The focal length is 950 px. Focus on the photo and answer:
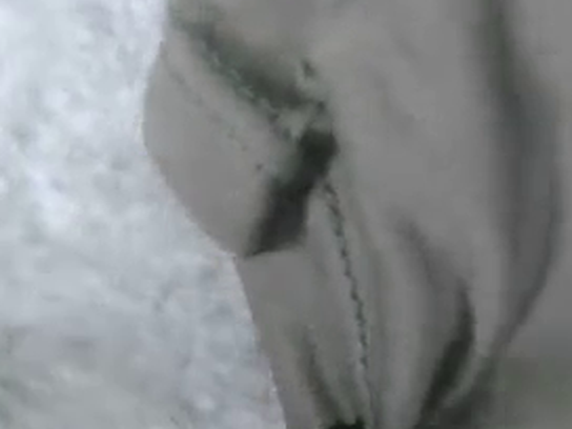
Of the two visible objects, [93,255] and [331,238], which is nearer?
[331,238]

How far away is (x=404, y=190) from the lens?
11.3 cm

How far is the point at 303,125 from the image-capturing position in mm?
115

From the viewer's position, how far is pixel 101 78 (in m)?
0.138

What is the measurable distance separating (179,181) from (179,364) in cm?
3.9

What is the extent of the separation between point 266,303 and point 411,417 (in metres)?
0.026

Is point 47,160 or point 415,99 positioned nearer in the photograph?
point 415,99

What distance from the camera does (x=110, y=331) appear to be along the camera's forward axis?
0.157 metres

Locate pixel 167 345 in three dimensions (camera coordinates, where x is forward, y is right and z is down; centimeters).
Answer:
(15.4, -1.9, 2.1)

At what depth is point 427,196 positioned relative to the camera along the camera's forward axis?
4.43 inches

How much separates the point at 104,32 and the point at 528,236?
6.4 centimetres

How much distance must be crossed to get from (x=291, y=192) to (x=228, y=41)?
0.064ft

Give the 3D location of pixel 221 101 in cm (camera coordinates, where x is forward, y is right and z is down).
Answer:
(11.7, -0.8, -1.3)

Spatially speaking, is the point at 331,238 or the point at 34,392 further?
the point at 34,392

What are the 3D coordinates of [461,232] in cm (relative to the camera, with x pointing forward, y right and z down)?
(11.3, 2.1, 0.2)

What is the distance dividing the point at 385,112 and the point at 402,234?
1.5 centimetres

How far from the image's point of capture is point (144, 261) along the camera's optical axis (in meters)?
0.148

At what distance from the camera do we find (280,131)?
0.115 m

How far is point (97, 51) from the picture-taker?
0.136m

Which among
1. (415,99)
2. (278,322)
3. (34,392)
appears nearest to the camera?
(415,99)

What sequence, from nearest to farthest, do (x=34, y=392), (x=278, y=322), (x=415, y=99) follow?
(x=415, y=99), (x=278, y=322), (x=34, y=392)

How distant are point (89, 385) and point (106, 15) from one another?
0.209ft

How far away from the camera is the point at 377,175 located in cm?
11.4
